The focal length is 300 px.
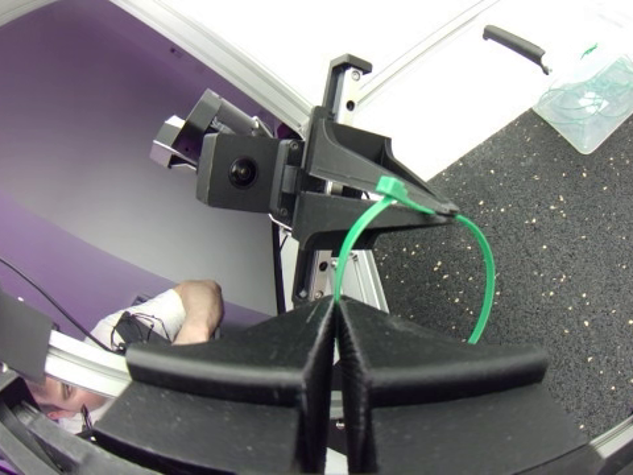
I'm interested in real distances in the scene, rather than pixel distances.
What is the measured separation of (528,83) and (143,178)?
6.070 ft

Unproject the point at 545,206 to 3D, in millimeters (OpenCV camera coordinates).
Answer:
(293, -37, 302)

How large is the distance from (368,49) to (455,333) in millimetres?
661

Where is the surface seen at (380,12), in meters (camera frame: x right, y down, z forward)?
(0.142, -0.534, 0.554)

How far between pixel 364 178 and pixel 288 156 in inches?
2.97

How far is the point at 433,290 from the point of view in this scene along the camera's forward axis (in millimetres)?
385

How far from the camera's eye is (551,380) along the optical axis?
0.22m

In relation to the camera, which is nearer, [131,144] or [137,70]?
[131,144]

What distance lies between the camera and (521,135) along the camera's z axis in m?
0.36

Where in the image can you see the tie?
[346, 251]

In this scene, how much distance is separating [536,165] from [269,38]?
0.62 metres

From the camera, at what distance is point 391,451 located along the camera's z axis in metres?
0.03

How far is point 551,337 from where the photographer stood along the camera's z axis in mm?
244

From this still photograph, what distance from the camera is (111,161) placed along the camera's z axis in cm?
141.7

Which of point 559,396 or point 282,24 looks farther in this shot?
point 282,24

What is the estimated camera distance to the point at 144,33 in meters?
1.96

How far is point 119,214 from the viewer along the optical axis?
1.34 meters

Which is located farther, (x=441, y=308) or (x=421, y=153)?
(x=421, y=153)
